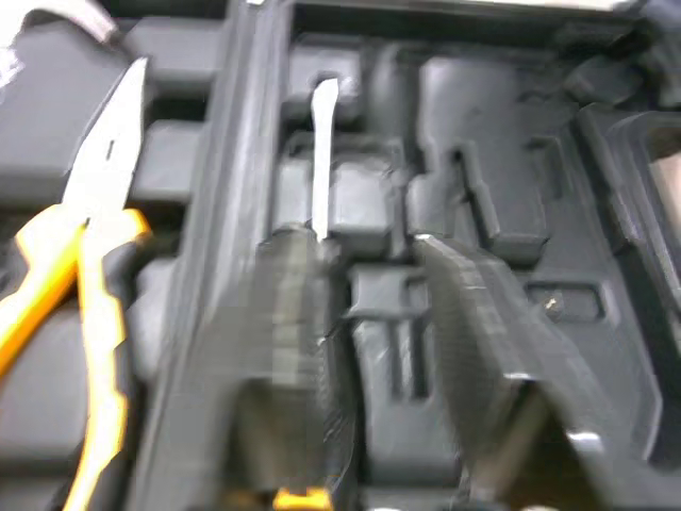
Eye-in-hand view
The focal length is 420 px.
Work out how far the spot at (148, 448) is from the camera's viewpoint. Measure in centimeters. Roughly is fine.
~10 cm.
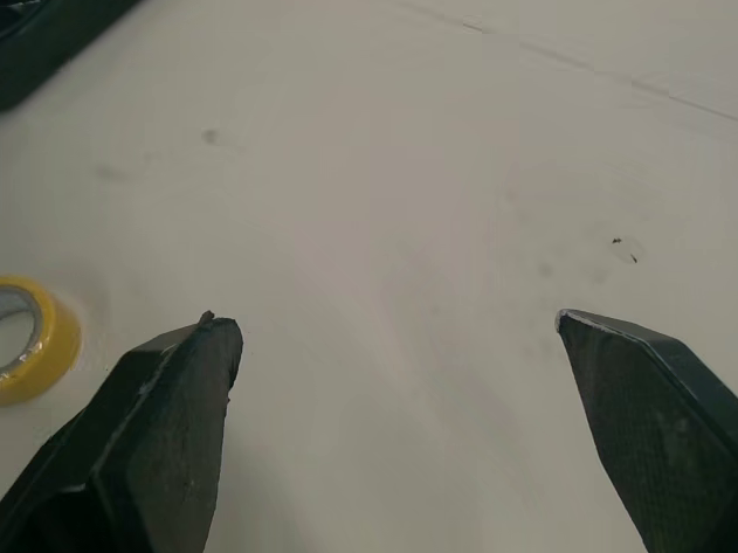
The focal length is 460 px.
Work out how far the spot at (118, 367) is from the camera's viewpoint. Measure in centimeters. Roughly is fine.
~7 cm.
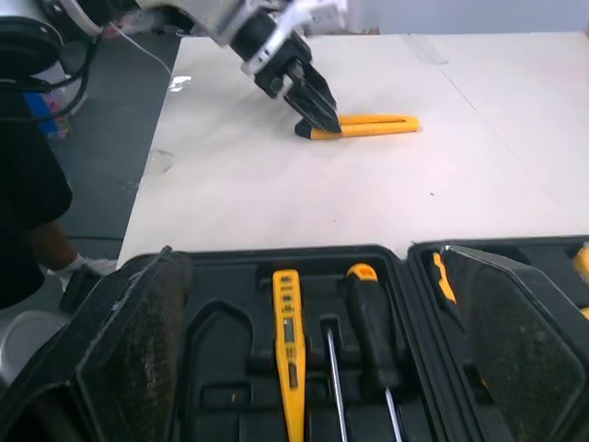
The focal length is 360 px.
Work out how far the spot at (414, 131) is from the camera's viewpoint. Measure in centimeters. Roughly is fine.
~41 cm.
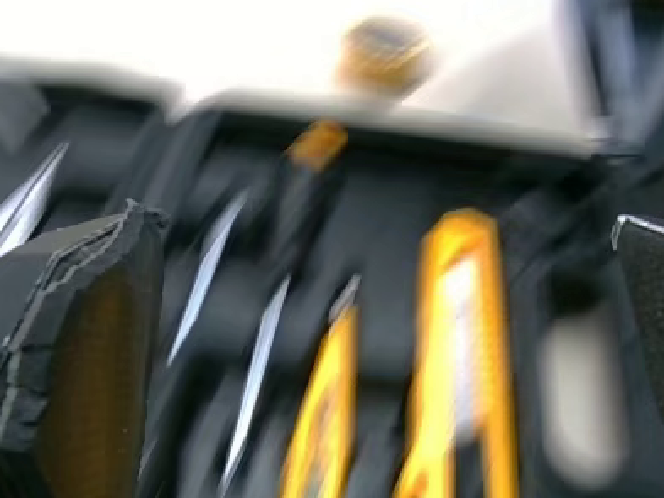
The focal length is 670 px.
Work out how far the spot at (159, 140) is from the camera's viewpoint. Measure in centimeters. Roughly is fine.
~26 cm.
